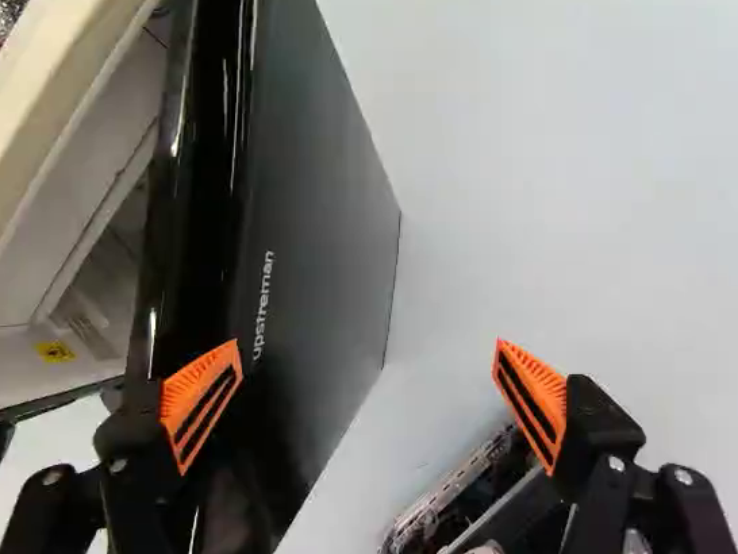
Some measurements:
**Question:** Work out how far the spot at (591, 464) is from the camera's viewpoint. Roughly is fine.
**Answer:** 11 cm

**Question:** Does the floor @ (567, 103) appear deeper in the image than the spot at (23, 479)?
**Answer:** No

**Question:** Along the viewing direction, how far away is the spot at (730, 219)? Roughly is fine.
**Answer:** 78 cm

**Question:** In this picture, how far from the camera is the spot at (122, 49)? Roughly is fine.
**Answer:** 19 cm

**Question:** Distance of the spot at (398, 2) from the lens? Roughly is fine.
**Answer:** 96 cm

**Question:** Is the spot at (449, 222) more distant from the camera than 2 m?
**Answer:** No

